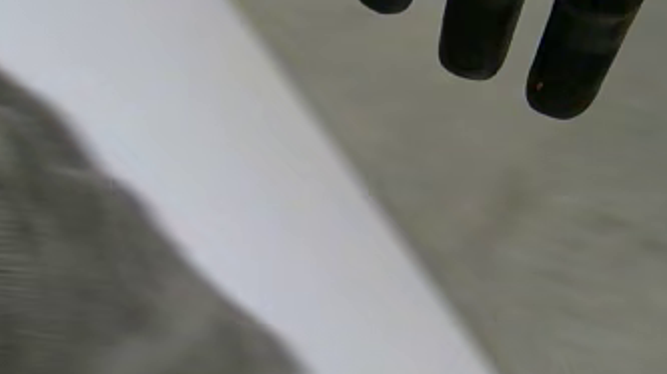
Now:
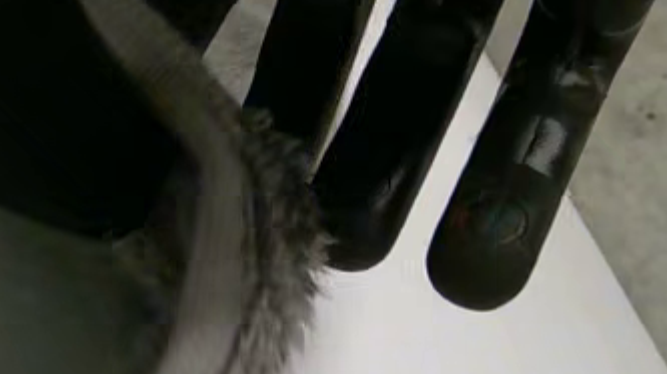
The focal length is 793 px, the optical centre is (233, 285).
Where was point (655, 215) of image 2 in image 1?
out of view
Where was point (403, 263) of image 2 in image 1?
out of view
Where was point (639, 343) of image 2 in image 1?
out of view
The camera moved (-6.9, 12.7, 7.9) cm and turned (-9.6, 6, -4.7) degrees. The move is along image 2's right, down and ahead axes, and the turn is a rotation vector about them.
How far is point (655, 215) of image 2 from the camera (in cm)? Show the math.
In image 1: out of view, so can't triangulate
Estimated depth ≈ 58.2 cm
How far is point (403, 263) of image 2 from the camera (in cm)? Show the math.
In image 1: out of view, so can't triangulate
Estimated depth ≈ 29.2 cm
